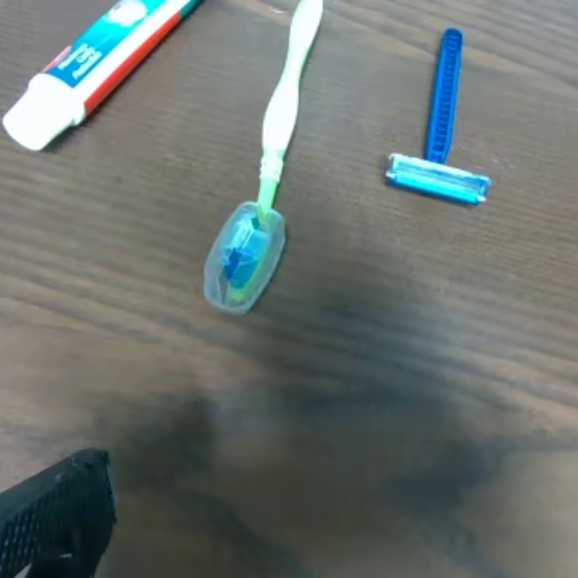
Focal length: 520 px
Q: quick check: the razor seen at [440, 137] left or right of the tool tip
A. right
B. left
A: A. right
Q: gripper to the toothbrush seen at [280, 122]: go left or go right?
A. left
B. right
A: A. left
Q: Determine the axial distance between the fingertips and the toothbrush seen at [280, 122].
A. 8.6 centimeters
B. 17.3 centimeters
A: B. 17.3 centimeters
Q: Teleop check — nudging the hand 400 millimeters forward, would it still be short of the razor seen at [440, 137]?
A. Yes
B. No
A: B. No
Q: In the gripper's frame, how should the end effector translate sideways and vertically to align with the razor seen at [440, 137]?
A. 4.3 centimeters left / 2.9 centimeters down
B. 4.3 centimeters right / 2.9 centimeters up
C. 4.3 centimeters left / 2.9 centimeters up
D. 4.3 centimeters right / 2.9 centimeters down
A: B. 4.3 centimeters right / 2.9 centimeters up
